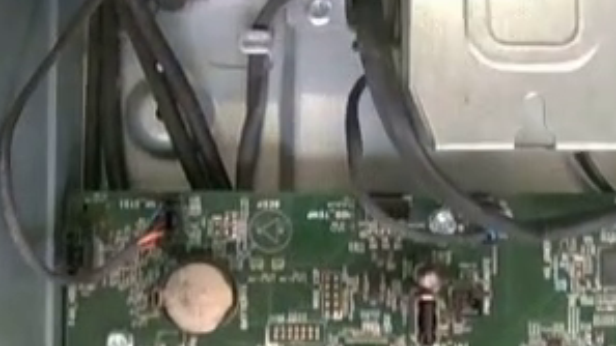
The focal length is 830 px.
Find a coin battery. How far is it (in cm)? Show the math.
Location: (198, 295)
Opposite edges: (172, 321), (223, 270)
Span in the image = sqrt((223 - 172)^2 + (321 - 270)^2) = 72 px
True span: about 2.1 cm
Depth = focal length * true span / span in the image = 830 * 2.1 / 72 = 24.2 cm
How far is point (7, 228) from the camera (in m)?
0.206
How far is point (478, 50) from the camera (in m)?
0.161
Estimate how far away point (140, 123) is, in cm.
25.7
